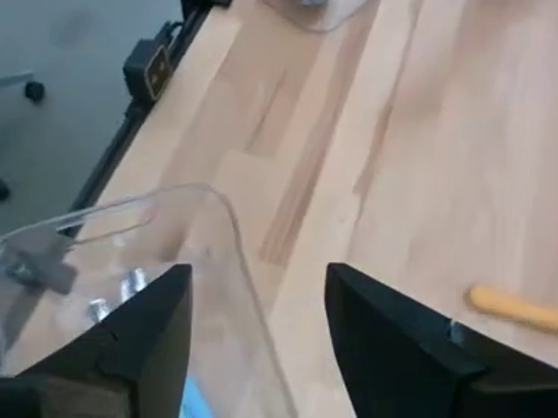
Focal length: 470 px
Please report the distance between the lens and the surface at <462, 241>. (in centimeters) Reply in plain English.
Answer:
The camera is 43.6 centimeters from the surface at <462, 241>.
From where the camera stands, is the surface at <501, 35> or the surface at <43, 179> closer? Reply in plain English.
Answer:
It looks like the surface at <501, 35> is nearer.
need distance the surface at <43, 179> to the surface at <427, 384>
(in centimeters) Reply in plain English.
Answer:
My estimate is 146.6 centimeters.
Given the surface at <371, 296> and the surface at <41, 178>, return the one farther from the camera. Reply in plain English.
Answer:
My answer is the surface at <41, 178>.
Find the distance between the surface at <427, 384> and the camera. (in centimeters) Reply in plain English.
Answer:
Roughly 6.9 centimeters.
Estimate how far from the lens the surface at <385, 146> is. (in centimeters) Reply in plain English.
Answer:
It's roughly 47.8 centimeters from the lens.
